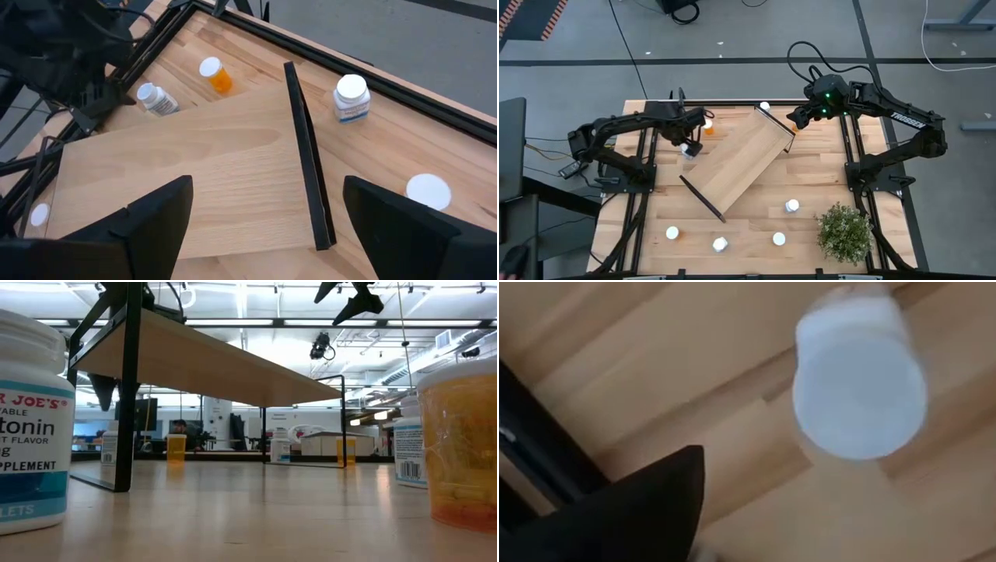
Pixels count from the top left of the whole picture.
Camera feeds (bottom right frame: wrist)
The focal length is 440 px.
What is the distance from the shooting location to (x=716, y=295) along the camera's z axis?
0.668ft

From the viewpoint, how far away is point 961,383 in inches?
7.53

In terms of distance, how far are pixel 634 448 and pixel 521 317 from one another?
0.274ft

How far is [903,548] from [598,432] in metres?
0.18

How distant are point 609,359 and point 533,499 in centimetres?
9.9

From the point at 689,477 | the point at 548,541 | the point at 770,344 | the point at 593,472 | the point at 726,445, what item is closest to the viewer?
the point at 548,541

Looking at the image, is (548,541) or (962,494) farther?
(962,494)

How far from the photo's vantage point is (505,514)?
269 millimetres

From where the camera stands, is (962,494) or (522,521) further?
(522,521)

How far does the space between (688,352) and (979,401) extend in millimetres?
141

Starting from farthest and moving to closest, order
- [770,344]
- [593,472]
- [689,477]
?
[593,472], [770,344], [689,477]

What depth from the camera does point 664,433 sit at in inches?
9.47

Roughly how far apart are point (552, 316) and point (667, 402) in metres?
0.07

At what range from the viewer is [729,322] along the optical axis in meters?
0.21

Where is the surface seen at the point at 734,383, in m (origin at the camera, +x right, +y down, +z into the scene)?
(-0.005, -0.019, 0.219)

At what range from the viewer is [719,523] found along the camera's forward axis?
256 millimetres

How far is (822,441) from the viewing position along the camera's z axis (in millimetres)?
129

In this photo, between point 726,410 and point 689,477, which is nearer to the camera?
point 689,477

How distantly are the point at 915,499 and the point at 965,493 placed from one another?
2.6cm

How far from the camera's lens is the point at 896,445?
123mm

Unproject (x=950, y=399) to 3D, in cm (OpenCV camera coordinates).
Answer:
(9.6, -1.0, 19.6)

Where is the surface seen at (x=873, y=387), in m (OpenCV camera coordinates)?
(0.035, -0.010, 0.118)

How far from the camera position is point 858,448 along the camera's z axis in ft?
0.41
